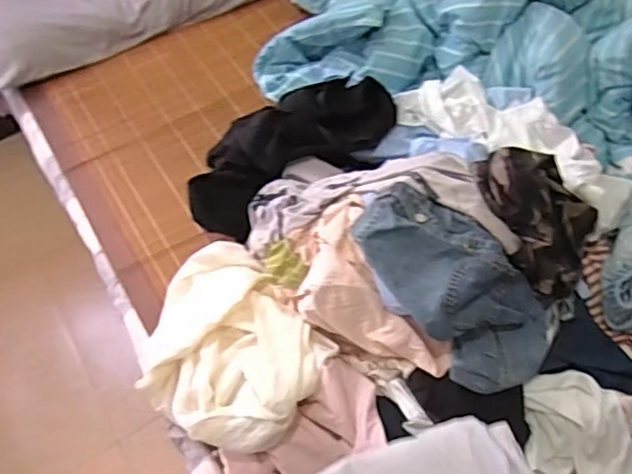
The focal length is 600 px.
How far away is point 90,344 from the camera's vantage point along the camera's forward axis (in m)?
1.64

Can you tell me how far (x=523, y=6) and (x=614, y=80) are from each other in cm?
22.4

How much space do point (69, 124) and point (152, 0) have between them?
0.36m

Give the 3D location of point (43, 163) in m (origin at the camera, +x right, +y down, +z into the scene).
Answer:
(-0.526, -0.141, 1.401)

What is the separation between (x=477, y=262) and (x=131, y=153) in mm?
827

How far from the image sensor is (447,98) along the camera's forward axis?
3.561 feet

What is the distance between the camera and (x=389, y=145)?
1.10 m

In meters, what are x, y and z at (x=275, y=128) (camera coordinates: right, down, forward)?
(-0.057, -0.185, 1.114)

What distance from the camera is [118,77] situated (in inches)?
59.95

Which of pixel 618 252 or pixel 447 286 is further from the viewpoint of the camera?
pixel 618 252

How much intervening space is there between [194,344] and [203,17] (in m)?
0.92

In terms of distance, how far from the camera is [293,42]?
125.3 centimetres

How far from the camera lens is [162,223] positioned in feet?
3.99

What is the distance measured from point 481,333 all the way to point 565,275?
0.503 ft

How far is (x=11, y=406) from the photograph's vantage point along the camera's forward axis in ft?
5.20

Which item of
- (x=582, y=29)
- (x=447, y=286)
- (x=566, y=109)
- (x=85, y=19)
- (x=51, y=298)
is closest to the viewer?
(x=447, y=286)

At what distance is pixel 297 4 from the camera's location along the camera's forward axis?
4.924ft

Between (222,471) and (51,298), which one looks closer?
(222,471)

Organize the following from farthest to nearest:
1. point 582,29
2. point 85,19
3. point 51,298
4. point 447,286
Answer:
1. point 51,298
2. point 85,19
3. point 582,29
4. point 447,286

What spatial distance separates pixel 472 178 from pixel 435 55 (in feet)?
1.43

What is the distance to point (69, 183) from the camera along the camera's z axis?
52.64 inches

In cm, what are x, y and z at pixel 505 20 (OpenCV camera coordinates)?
(35.5, -40.0, 109.7)
